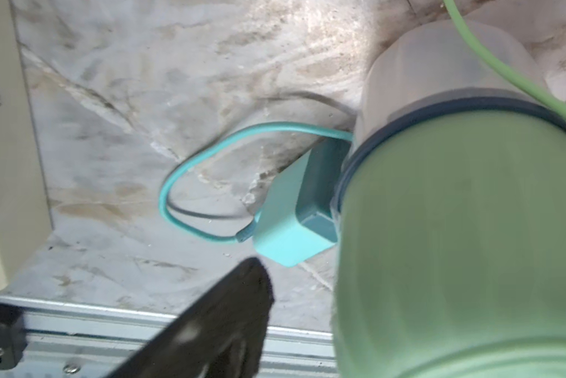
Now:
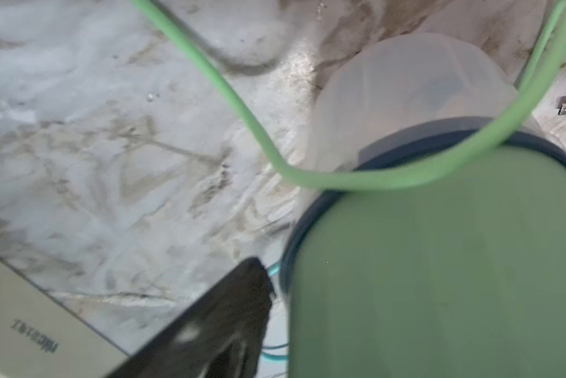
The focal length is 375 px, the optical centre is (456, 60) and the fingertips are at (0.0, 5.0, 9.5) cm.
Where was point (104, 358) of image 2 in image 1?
[23, 150]
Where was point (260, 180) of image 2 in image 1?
[300, 51]
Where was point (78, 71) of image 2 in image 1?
out of view
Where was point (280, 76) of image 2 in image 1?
out of view
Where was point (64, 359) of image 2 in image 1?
out of view
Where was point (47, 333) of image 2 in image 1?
out of view
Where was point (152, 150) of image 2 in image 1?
out of view
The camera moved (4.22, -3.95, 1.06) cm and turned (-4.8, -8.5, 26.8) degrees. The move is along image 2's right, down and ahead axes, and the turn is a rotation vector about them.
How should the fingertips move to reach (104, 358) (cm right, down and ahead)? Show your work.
Match in image 1: (23, 150)
Lens distortion: small, but non-square pixels can throw off triangulation
Depth ≈ 18.6 cm
Right of the camera ≈ -17.5 cm
Down from the camera ≈ 13.8 cm
From the fingertips = (right, down, depth) - fingertips = (-17.5, 13.8, 18.6) - (0.0, 5.0, 9.5) = (-17.5, 8.8, 9.1) cm
Would the fingertips close on that exact spot? no
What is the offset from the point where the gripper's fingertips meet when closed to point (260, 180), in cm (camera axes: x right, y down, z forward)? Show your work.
Match in image 1: (300, 51)
Lens distortion: small
With the camera's turn undone = (300, 51) rotated by (4.8, 8.5, -26.8) degrees = (365, 77)
Disparity in x = 365 - 260 = 105 px
Pixels from centre = 365 - 456 = -91 px
Depth = (focal length * move right - pixels from centre * move ahead) / disparity = (375 * 4.22 - (-91) * 1.06) / 105 = (1582.5 - (-96.46)) / 105 = 1678.96 / 105 = 16.0 cm
Right of the camera ≈ -8.4 cm
Down from the camera ≈ 4.8 cm
From the fingertips = (right, down, depth) - fingertips = (-8.4, 4.8, 16.0) - (0.0, 5.0, 9.5) = (-8.4, -0.2, 6.5) cm
Would the fingertips close on that exact spot? no
